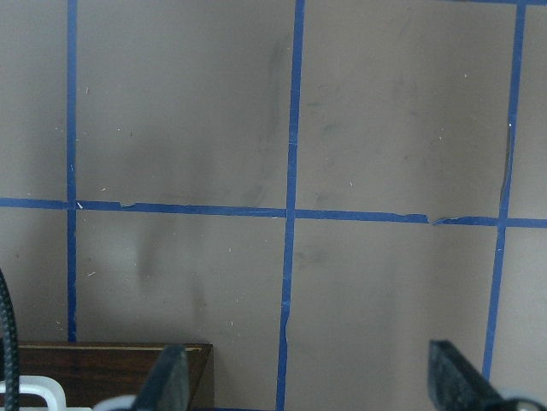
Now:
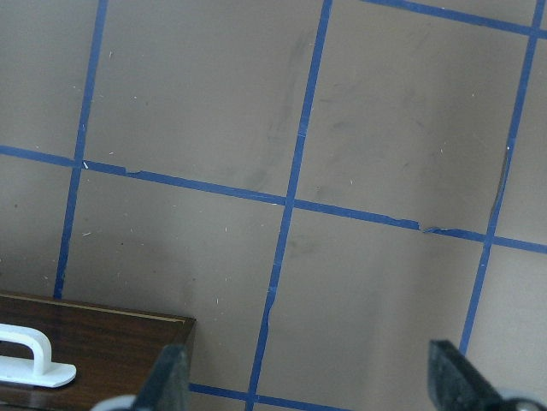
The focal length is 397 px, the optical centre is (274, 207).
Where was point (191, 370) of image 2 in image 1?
[215, 394]
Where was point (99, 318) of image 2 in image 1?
[115, 357]
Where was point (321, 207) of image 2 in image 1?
[324, 214]
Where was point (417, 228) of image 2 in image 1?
[426, 221]
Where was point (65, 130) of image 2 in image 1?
[54, 173]
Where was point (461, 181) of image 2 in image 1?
[465, 166]
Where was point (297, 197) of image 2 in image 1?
[297, 207]
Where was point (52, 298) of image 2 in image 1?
[67, 342]
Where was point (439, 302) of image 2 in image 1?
[459, 294]
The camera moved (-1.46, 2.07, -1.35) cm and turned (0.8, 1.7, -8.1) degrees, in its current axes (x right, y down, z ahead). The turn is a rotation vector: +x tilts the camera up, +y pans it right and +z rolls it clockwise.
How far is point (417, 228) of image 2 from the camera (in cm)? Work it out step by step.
Same point in image 1: (426, 221)
Lens distortion: small
Corrected for the turn = (426, 221) rotated by (-0.8, -1.7, 8.1) degrees = (409, 247)
Disparity in y = 247 - 228 = 19 px
Pixels from centre = 247 - 207 = 40 px
Depth = (focal length * move down - pixels from centre * move ahead) / disparity = (397 * 2.07 - 40 * (-1.35)) / 19 = (821.79 - (-54)) / 19 = 875.79 / 19 = 46.1 cm
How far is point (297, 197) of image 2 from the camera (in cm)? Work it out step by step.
Same point in image 1: (297, 207)
Lens distortion: small
Corrected for the turn = (297, 207) rotated by (-0.8, -1.7, 8.1) degrees = (285, 215)
Disparity in y = 215 - 197 = 18 px
Pixels from centre = 215 - 207 = 8 px
Depth = (focal length * move down - pixels from centre * move ahead) / disparity = (397 * 2.07 - 8 * (-1.35)) / 18 = (821.79 - (-10.8)) / 18 = 832.59 / 18 = 46.3 cm
